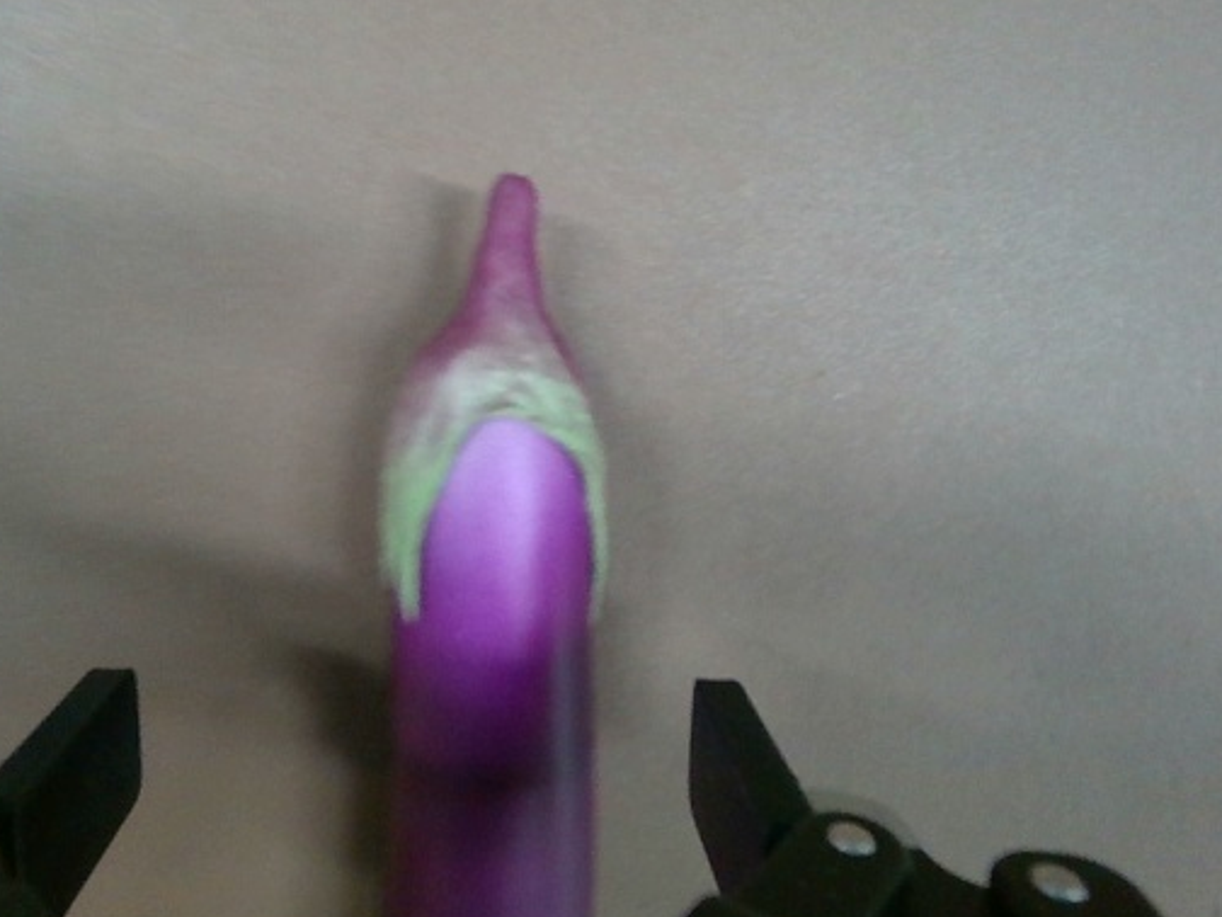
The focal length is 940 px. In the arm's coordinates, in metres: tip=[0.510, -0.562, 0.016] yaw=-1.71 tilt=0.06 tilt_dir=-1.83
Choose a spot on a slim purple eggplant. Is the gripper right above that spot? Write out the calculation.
Slim purple eggplant: pixel (493, 612)
Where the gripper would land: (416, 732)
Offset right in the picture ≈ 0.013 m
Offset up in the picture ≈ 0.026 m
Picture right, in the arm's axes = (cos(yaw), sin(yaw)) = (cos(-1.71), sin(-1.71)) = (-0.139, -0.990)
Picture up, in the arm's axes = (-sin(yaw), cos(yaw)) = (0.990, -0.139)
Move = offset right × picture right + offset up × picture up = 0.013 × (-0.139, -0.990) + 0.026 × (0.990, -0.139) = (0.024, -0.016) m
Goal = tip + move = (0.510, -0.562) + (0.024, -0.016) = (0.534, -0.578) m
Distance to move = √(0.024² + (-0.016)²) = 0.029 m
Lined up (within 0.02 m)? 0.029 ≥ 0.02, so no
